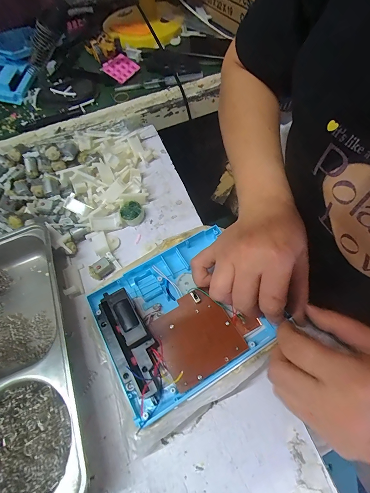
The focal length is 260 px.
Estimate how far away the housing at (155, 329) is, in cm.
24.7
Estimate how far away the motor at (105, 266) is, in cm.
32.4
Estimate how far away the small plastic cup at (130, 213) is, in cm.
35.8
